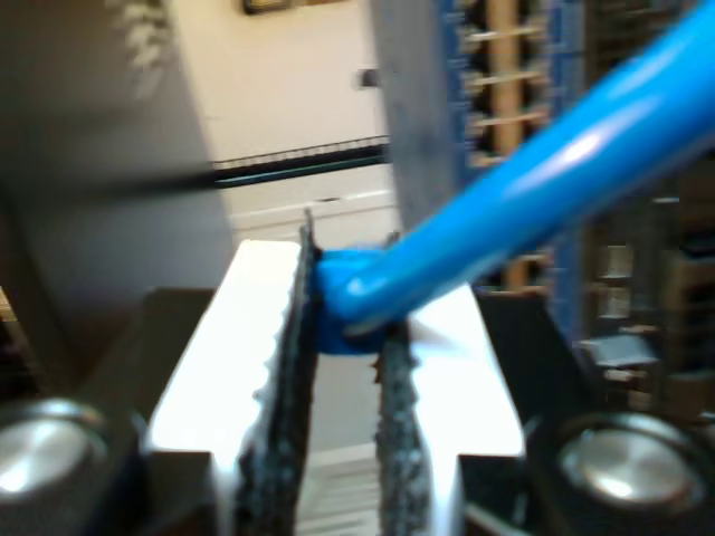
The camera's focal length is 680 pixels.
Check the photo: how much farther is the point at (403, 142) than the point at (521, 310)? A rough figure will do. ~263 mm
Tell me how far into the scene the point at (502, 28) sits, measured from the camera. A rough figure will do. ~226 mm
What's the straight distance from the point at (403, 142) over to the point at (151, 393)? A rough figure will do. ~297 mm
